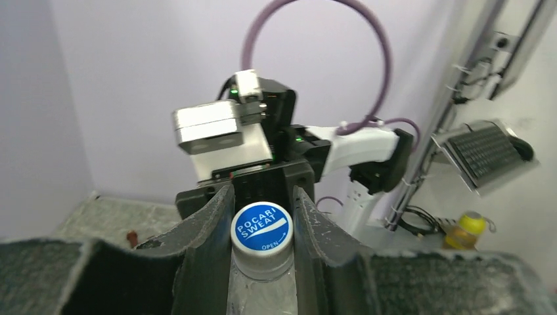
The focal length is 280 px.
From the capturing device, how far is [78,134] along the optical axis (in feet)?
2.704

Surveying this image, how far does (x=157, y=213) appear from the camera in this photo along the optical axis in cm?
88.1

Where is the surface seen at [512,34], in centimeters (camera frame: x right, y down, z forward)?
(56.0, -29.9, 67.1)

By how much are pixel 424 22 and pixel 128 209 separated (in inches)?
38.67

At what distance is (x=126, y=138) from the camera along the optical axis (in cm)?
84.3

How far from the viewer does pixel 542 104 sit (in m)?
0.978

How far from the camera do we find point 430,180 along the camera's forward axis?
44.49 inches

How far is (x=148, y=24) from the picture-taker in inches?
27.26

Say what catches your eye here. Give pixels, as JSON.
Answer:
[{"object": "blue bottle cap", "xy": [263, 228]}]

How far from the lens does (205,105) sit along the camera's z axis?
0.182 metres

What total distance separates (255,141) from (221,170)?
0.116 feet

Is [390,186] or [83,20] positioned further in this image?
[83,20]

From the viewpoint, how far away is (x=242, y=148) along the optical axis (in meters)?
0.220

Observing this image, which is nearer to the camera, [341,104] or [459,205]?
[341,104]

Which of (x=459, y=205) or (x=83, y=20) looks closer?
(x=83, y=20)

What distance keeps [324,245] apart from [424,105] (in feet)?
2.779

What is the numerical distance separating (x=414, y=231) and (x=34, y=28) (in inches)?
47.33

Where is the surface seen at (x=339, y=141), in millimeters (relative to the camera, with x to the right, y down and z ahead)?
(86, -25, 395)
